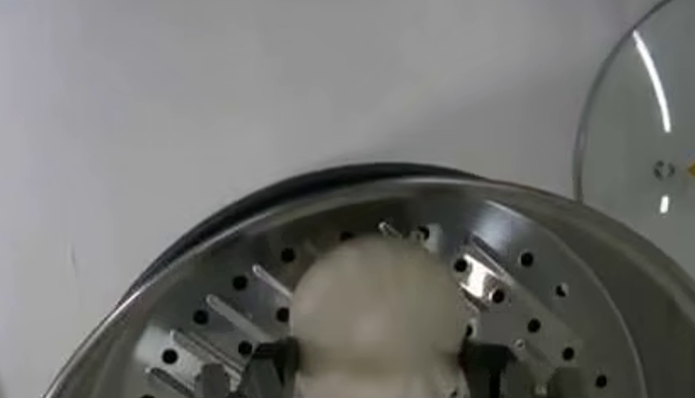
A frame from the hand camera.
| farther object (the surface at <43, 368> | the steamer near <620, 351>) | surface at <43, 368> |
| the surface at <665, 230> depth (from camera) (millimeters) | 440 |
| more distant: the surface at <595, 386> or the surface at <396, 7> | surface at <396, 7> |
| the surface at <72, 21> depth (from camera) (millimeters) | 367 |
| range to the surface at <283, 85> (millimeters) | 390 |
| the surface at <396, 7> → the steamer near <620, 351> length (millimeters) | 264 |
